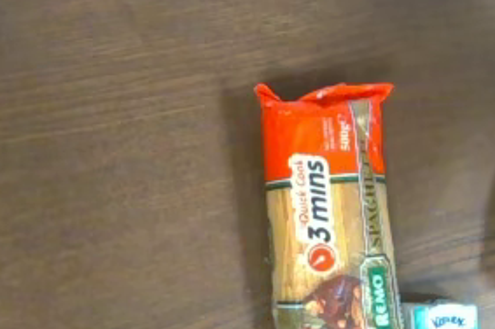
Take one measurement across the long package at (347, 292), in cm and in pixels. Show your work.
True size ≈ 7.8 cm
Opposite edges: (274, 299), (396, 288)
Size in pixels = sqrt((396 - 274)^2 + (299 - 288)^2) = 122 px
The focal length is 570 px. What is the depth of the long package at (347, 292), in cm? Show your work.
Depth = focal length * true size / size in pixels = 570 * 7.8 / 122 = 36.4 cm
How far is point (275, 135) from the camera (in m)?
0.37
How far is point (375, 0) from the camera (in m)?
0.43
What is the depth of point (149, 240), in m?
0.37
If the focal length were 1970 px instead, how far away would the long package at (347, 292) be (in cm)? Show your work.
Depth = focal length * true size / size in pixels = 1970 * 7.8 / 122 = 126.0 cm
